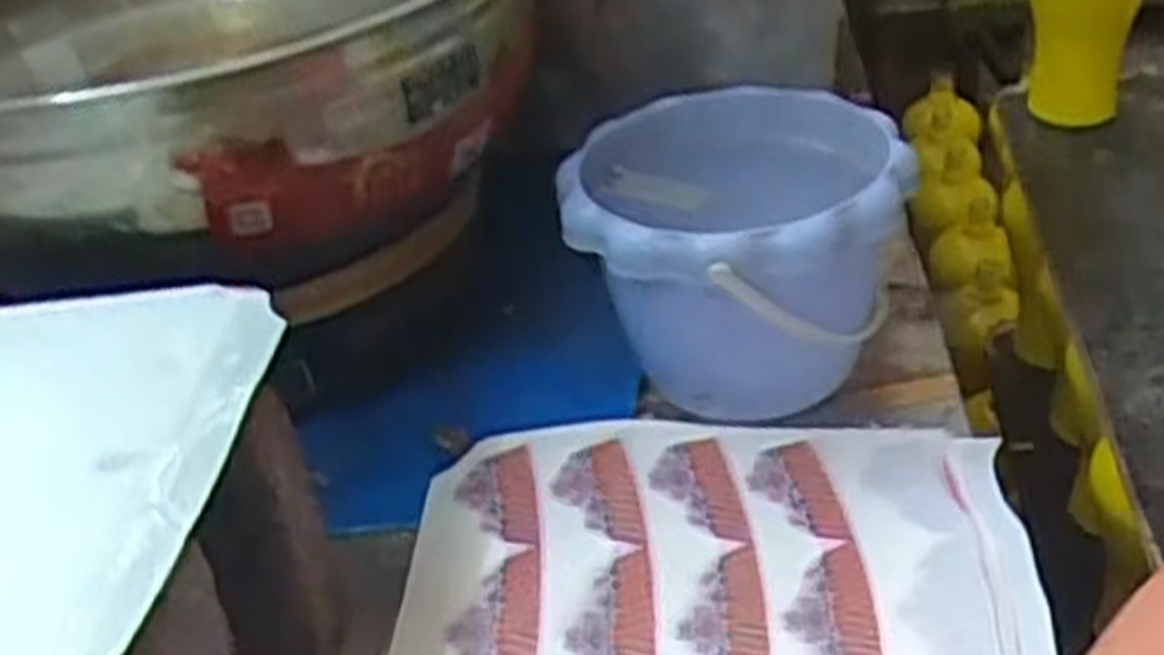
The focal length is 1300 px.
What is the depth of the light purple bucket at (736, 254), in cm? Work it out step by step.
Opposite edges: (555, 189), (916, 189)
Physical span ~ 17.4 cm
Span in pixels = 916 - 555 = 361 px
Distance from the camera = focal length * physical span / span in pixels = 1300 * 17.4 / 361 = 62.7 cm
